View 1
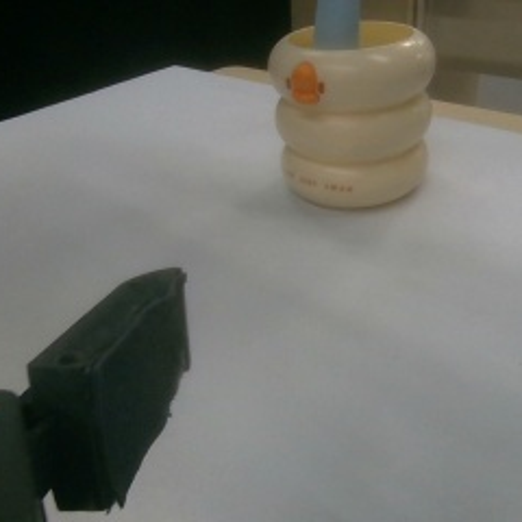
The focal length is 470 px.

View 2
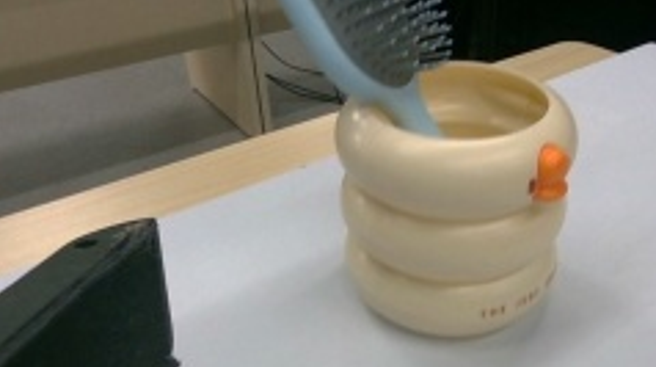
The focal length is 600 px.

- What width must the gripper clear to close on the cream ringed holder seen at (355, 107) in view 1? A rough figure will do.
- Maybe 10 cm.
